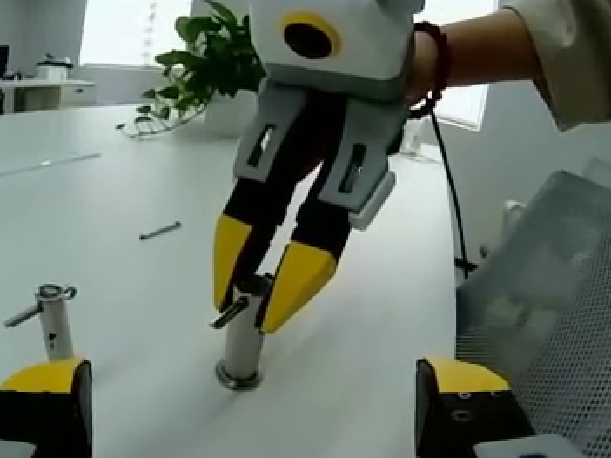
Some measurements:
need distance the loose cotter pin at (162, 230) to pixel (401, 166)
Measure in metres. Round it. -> 0.80 metres
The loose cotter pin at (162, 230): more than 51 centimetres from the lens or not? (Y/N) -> N
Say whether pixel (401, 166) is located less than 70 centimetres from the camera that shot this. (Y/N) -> N
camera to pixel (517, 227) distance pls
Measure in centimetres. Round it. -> 32 centimetres
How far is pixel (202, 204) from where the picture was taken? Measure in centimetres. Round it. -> 44 centimetres
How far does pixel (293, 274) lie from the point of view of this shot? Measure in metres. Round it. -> 0.17 metres
